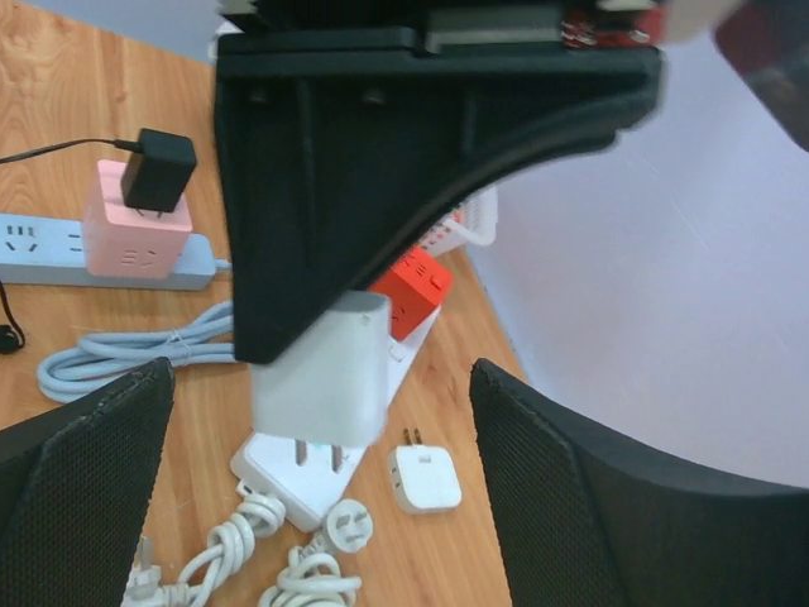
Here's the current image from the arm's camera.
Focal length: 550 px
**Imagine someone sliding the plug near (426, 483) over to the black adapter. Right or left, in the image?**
left

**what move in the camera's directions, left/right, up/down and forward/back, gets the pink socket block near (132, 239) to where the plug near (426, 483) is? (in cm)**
21.5 right, then 19.7 down, then 9.4 forward

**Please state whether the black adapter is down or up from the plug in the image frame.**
up

